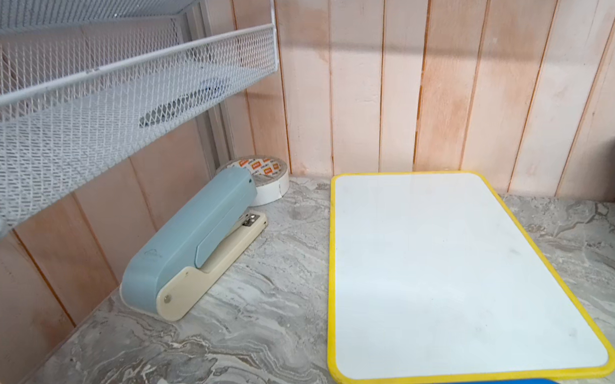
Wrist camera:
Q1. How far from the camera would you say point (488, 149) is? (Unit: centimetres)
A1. about 41.2 cm

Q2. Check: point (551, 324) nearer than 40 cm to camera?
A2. yes

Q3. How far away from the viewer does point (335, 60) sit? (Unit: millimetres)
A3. about 417 mm

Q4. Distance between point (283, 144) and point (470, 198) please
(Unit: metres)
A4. about 0.260 m

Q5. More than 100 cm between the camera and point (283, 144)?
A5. no

